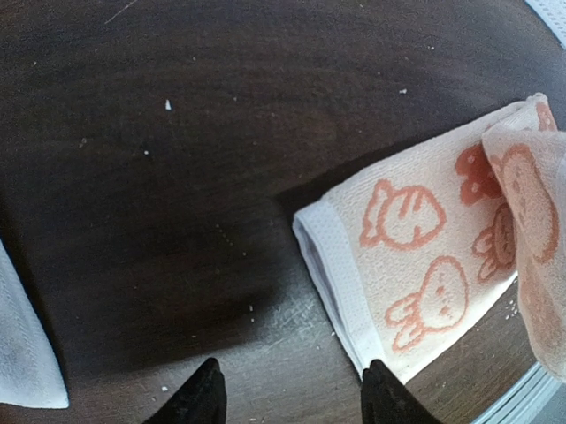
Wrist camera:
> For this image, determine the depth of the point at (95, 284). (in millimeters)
104
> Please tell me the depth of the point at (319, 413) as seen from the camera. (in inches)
5.6
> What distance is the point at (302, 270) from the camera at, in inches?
5.3
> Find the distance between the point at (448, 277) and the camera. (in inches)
6.2
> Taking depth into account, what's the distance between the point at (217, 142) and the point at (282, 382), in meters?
0.118
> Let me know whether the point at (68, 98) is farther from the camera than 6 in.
No.
